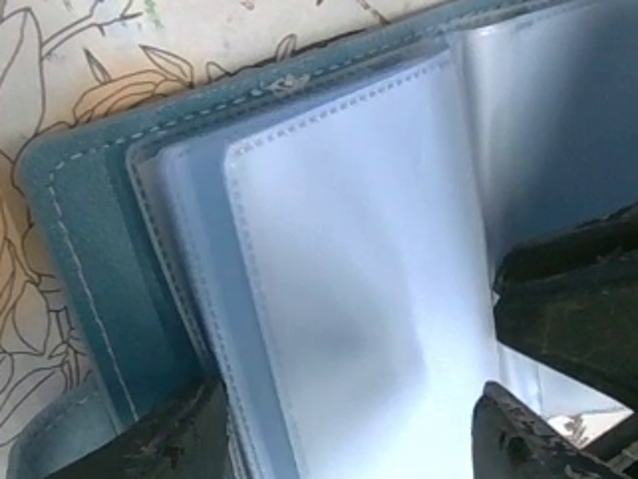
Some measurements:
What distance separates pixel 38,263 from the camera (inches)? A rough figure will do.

5 inches.

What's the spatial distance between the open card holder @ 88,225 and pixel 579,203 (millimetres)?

108 millimetres.

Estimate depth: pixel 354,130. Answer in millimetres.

151 millimetres.

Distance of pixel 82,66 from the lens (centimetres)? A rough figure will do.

13 centimetres.

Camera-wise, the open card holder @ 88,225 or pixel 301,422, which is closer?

The open card holder @ 88,225.

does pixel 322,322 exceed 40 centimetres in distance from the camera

Nope.

